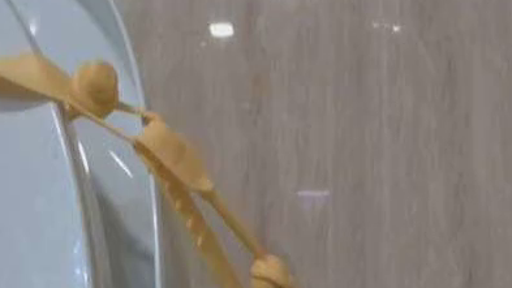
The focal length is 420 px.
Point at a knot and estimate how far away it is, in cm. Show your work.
Pixel: (95, 91)
Opposite edges: (71, 89), (117, 89)
Size in the image = 117 - 71 = 46 px
Actual size: about 1.6 cm
Depth = focal length * actual size / size in the image = 420 * 1.6 / 46 = 14.6 cm
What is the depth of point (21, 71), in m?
0.156
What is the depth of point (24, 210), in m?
0.140
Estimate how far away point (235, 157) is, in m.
0.432
